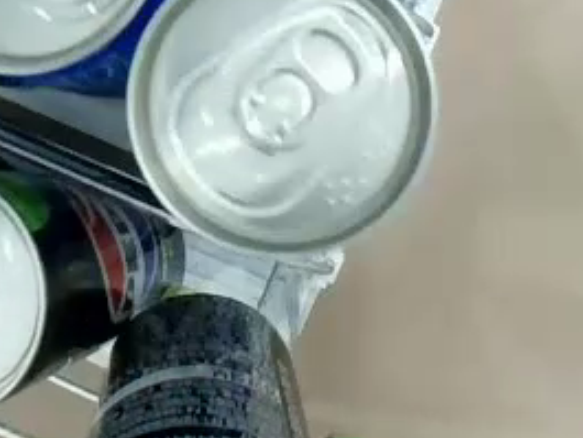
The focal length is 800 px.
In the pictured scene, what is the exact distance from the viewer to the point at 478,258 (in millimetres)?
275

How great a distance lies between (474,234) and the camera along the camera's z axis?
0.900 feet

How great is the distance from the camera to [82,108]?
0.271m

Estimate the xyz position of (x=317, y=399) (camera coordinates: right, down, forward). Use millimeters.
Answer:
(10, 65, 282)

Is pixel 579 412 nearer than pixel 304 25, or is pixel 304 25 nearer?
pixel 304 25

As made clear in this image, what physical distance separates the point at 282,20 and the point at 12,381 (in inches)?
3.63

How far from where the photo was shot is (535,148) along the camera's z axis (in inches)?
10.67

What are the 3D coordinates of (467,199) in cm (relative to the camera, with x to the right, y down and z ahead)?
(6.2, -0.7, 27.3)

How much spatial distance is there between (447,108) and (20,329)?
172 mm

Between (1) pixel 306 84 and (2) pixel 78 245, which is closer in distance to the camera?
(1) pixel 306 84

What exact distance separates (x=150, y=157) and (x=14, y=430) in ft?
0.656

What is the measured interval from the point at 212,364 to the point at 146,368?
13 mm

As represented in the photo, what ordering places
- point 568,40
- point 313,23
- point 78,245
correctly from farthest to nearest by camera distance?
point 568,40 → point 78,245 → point 313,23

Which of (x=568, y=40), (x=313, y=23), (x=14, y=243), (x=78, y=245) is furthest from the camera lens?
(x=568, y=40)

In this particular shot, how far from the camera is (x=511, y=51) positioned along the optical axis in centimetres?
26.8

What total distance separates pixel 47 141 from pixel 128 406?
159mm

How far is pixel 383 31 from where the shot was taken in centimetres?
13.1

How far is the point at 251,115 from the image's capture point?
0.132 metres

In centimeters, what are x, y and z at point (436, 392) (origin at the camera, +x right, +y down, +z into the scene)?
(5.4, 6.3, 28.0)

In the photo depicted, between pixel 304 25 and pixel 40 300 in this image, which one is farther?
pixel 40 300

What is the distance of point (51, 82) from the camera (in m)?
0.146

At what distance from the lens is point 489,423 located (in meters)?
0.280

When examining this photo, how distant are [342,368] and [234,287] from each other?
49 mm
